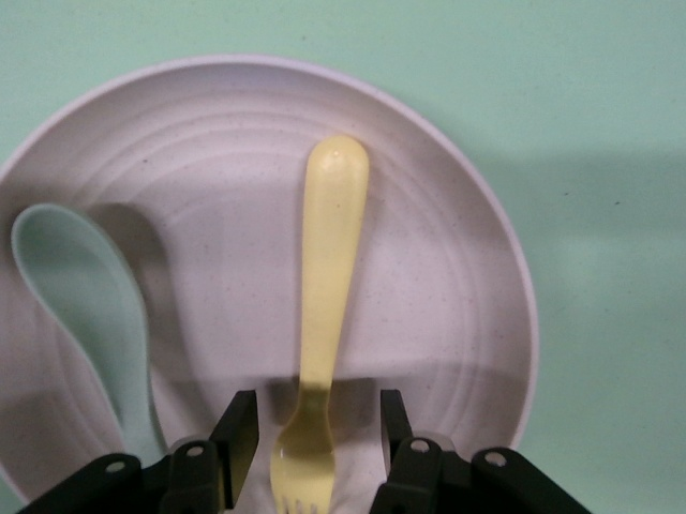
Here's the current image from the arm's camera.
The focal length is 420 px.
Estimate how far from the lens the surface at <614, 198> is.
~15.4 centimetres

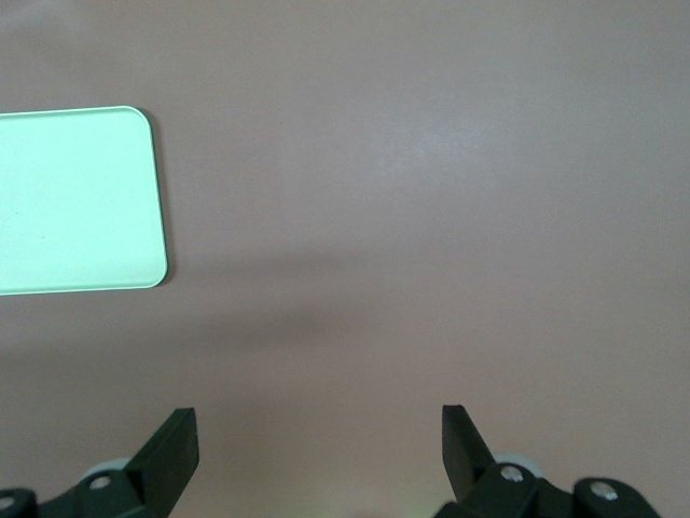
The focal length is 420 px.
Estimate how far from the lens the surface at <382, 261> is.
~62.0 centimetres

